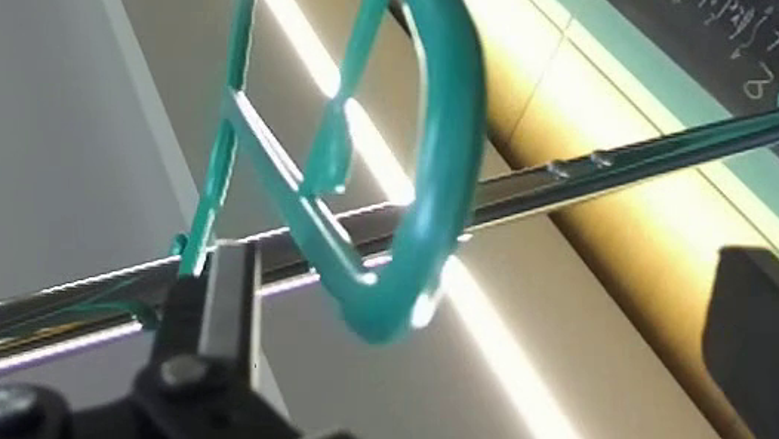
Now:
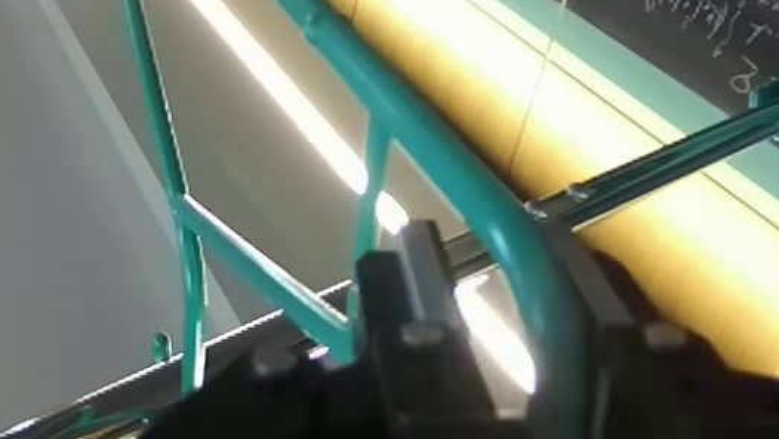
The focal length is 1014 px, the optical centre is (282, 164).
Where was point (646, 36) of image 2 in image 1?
[668, 28]
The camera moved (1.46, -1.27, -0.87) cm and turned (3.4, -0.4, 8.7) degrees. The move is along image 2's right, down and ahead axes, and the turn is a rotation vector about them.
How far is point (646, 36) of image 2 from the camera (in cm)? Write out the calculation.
Same point in image 1: (668, 28)
Lens distortion: small
Without the rotation = (668, 28) rotated by (-3.4, 0.4, -8.7) degrees = (653, 31)
Parallax in x = 653 - 646 = 7 px, too small to triangulate
Depth by eye ≈ 252.3 cm
